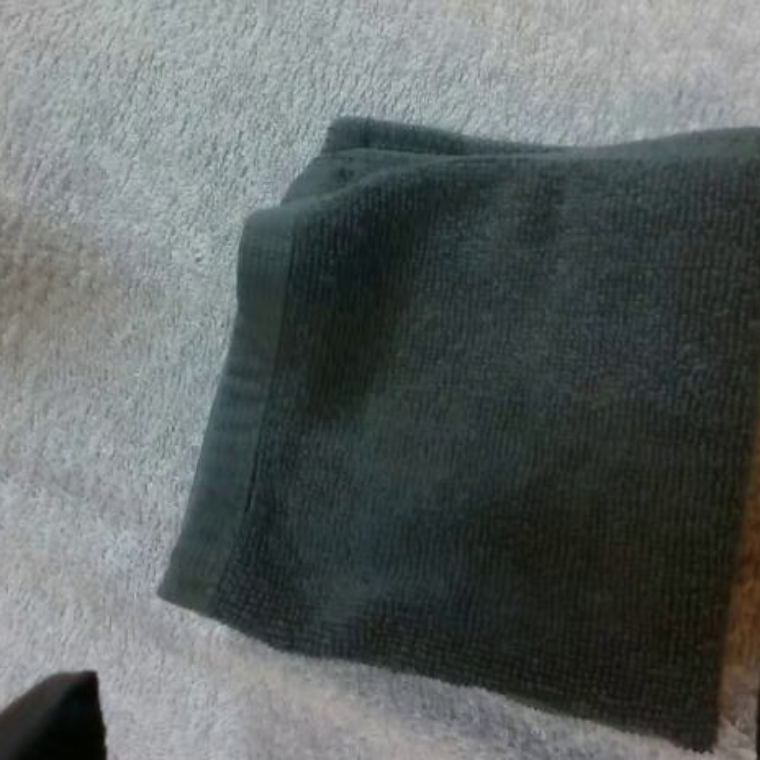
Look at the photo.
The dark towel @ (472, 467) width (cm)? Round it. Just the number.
15
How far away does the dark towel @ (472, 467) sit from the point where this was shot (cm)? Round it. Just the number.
27
